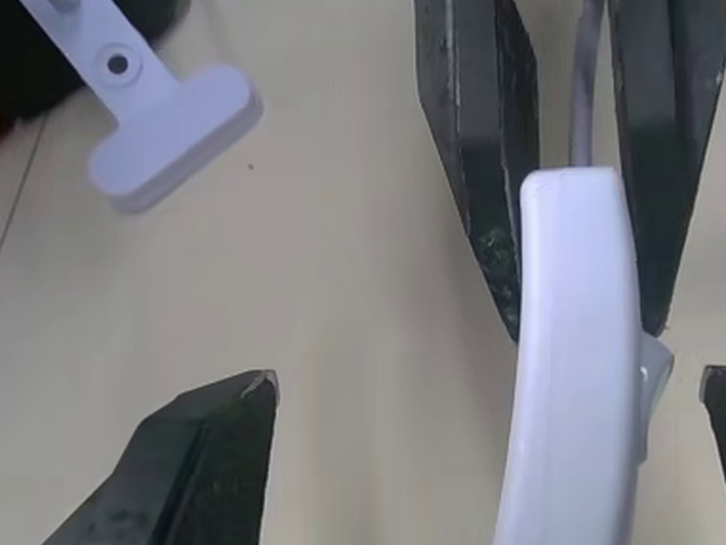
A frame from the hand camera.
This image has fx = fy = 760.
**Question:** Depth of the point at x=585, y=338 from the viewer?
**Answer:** about 0.083m

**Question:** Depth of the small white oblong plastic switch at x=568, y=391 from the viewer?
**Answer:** about 0.081m

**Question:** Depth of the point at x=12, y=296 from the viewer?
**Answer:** about 0.343m

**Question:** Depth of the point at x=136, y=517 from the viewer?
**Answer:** about 0.066m

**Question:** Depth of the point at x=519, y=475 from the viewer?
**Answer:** about 0.080m

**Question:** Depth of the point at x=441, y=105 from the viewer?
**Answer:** about 0.112m

